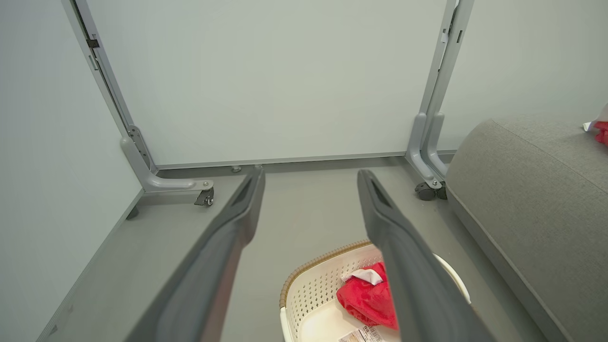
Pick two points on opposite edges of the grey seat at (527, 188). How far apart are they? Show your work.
Real size ≈ 42.9 cm
Edges: (527, 117), (527, 310)
Apparent size = 310 − 117 = 193 px
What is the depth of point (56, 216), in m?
0.45
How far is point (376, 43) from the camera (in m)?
0.69
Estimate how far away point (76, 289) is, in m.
0.48
